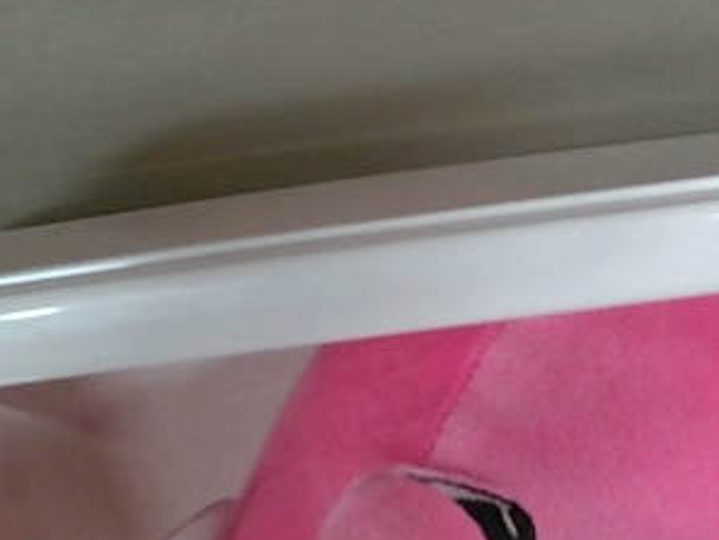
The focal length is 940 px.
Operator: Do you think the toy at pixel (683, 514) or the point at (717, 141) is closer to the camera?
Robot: toy at pixel (683, 514)
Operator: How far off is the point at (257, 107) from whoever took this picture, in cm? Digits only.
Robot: 25.4
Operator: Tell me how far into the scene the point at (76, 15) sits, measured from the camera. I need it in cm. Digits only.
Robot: 25.2
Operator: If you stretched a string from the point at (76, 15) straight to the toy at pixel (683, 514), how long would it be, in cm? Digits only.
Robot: 19.1
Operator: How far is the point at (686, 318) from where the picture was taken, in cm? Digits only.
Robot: 16.4
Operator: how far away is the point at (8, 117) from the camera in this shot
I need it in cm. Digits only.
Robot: 26.4
